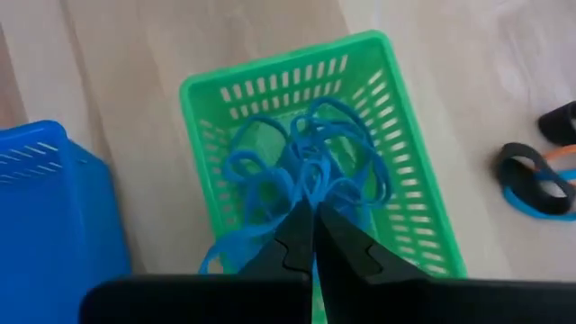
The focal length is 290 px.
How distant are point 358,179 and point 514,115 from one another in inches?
5.13

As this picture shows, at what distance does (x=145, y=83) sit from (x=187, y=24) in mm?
52

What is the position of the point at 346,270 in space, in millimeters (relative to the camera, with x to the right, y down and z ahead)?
(14, 26, 71)

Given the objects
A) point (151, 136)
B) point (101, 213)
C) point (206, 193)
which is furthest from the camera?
point (151, 136)

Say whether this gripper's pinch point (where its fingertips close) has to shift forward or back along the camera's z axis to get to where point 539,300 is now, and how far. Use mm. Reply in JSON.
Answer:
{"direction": "back", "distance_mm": 73}

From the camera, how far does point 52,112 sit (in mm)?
200

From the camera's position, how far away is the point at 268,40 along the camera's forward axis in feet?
0.694

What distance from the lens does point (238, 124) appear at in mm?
197

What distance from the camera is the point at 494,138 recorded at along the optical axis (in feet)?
0.686

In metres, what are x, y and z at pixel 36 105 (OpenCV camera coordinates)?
(-0.175, -0.039, 0.200)

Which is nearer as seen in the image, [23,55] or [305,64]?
[305,64]

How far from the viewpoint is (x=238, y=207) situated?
6.73 inches

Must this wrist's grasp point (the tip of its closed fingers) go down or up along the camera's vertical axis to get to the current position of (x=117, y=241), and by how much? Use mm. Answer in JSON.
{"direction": "down", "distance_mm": 30}

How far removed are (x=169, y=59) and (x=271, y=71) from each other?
0.312 feet

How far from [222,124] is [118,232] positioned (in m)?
0.094

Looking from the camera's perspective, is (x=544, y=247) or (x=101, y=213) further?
(x=544, y=247)

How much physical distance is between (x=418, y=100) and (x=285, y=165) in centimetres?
11.1

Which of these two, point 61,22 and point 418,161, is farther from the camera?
point 61,22

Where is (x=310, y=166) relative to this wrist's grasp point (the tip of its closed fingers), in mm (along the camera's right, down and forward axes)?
(2, -17, 58)

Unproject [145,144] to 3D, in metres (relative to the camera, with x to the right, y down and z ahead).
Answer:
(-0.098, -0.013, 0.200)

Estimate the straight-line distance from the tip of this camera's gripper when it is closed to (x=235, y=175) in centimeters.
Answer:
7.0

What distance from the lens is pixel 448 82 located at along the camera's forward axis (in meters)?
0.213

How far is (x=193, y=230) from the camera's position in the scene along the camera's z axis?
0.639 ft

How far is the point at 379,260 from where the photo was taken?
65 millimetres

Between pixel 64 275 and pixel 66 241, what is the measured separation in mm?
22

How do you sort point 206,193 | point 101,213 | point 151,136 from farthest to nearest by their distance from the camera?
point 151,136 > point 101,213 > point 206,193

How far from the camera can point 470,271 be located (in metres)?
0.198
